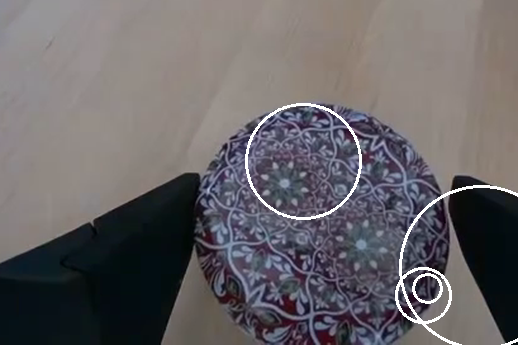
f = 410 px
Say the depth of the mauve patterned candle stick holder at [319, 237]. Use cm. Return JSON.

{"value_cm": 9.5}

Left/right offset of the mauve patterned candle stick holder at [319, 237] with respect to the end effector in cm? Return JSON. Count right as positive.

{"right_cm": -0.2}

